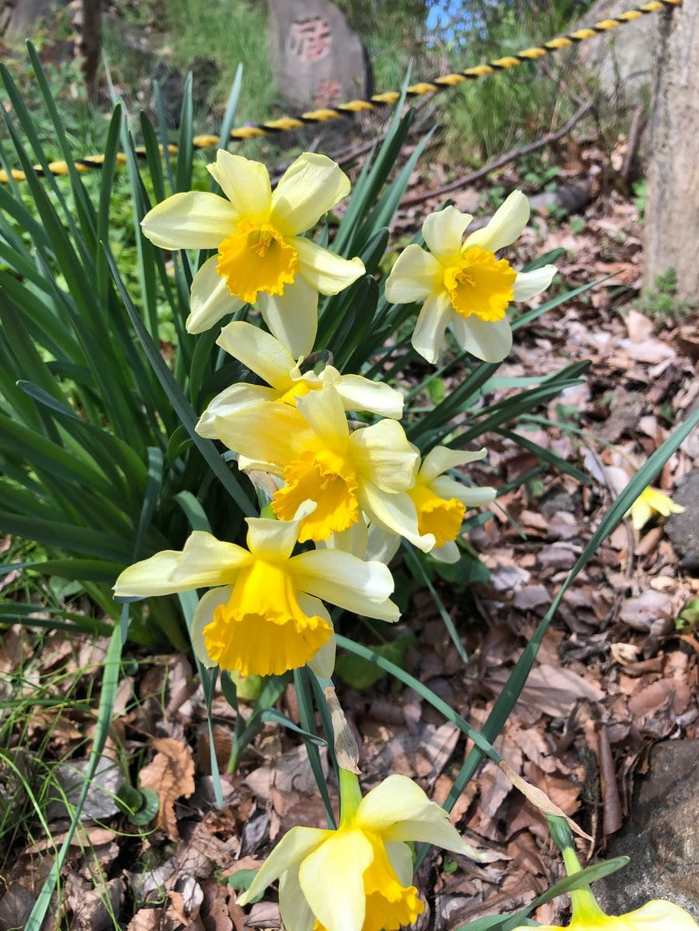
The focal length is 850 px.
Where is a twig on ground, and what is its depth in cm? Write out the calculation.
Location: (499, 160)
Endpoints: (401, 205), (591, 108)
Size in pixels = sqrt((591 - 401)^2 + (205 - 108)^2) = 213 px
True size: about 19.6 cm
Depth = focal length * true size / size in pixels = 850 * 19.6 / 213 = 78.2 cm
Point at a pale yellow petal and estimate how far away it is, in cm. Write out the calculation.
Location: (408, 815)
Endpoints: (364, 796), (474, 852)
Size in pixels = sqrt((474 - 364)^2 + (852 - 796)^2) = 123 px
True size: about 3.4 cm
Depth = focal length * true size / size in pixels = 850 * 3.4 / 123 = 23.5 cm
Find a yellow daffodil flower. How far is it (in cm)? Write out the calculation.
Location: (265, 597)
Endpoints: (116, 583), (396, 608)
Size in pixels = sqrt((396 - 116)^2 + (608 - 583)^2) = 281 px
True size: about 8.1 cm
Depth = focal length * true size / size in pixels = 850 * 8.1 / 281 = 24.5 cm
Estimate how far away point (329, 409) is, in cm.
24.5
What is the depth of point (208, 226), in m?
0.288
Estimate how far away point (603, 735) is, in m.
0.387
